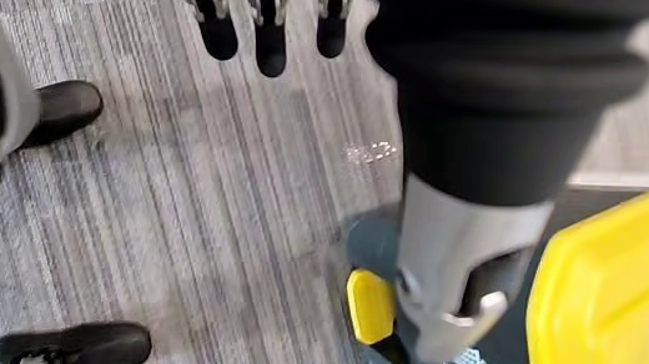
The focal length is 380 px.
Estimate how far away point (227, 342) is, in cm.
58.9
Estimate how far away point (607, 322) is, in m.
0.28
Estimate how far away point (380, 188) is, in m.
0.71
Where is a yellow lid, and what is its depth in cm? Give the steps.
Position in the image: (371, 303)
Endpoints: (366, 269), (376, 342)
Size in the image = √((376 - 366)² + (342 - 269)²) = 74 px
Real size ≈ 12.2 cm
Distance from the camera = focal length × real size / size in the image = 380 × 12.2 / 74 = 62.6 cm
